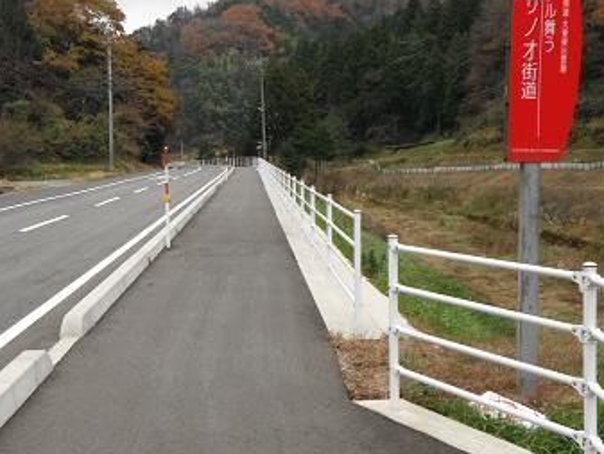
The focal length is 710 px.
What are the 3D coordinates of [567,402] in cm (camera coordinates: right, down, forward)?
(174, 116, 496)

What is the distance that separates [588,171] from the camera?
35.2 m

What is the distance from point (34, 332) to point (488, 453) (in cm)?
417

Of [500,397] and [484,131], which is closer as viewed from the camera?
[500,397]

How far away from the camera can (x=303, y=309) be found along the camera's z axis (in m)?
7.59

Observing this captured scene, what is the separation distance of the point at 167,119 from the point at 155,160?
4.77 m

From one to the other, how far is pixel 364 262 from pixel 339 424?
859cm

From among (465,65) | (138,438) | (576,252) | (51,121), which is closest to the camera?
(138,438)

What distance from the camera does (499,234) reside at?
20904mm

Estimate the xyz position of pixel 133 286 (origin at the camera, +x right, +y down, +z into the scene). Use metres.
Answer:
(-2.09, 0.73, 8.65)

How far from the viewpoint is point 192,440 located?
13.2 ft

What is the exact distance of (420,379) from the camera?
178 inches

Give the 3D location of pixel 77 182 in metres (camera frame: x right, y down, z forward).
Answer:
(-11.96, -2.39, 36.76)

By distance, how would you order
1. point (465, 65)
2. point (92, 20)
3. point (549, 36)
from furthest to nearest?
1. point (465, 65)
2. point (92, 20)
3. point (549, 36)

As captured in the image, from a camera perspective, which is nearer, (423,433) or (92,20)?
(423,433)

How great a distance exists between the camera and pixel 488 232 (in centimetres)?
2160

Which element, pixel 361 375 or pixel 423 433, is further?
pixel 361 375

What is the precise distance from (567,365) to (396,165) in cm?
5848

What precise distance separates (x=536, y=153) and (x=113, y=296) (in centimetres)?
469

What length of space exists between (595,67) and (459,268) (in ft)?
154

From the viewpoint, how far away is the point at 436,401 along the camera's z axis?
4.86 meters

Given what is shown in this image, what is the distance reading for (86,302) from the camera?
6569 mm

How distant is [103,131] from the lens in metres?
53.5
